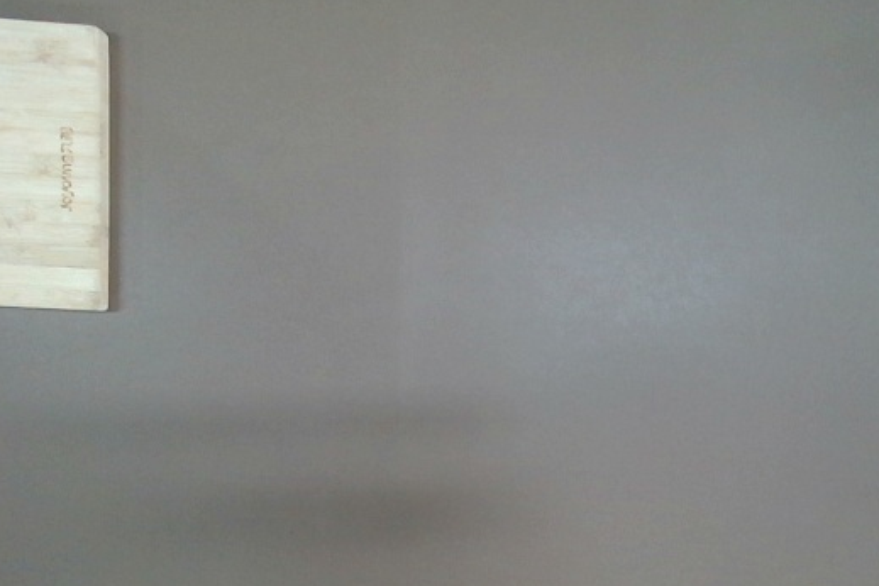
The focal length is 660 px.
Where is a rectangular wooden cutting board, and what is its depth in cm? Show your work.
Position in the image: (38, 71)
Edges: (41, 22), (41, 307)
Apparent size = 307 - 22 = 285 px
Physical size ~ 23.9 cm
Depth = focal length * physical size / apparent size = 660 * 23.9 / 285 = 55.3 cm
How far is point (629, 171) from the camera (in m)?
0.579
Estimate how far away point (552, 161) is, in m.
0.577
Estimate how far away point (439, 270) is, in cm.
58.6
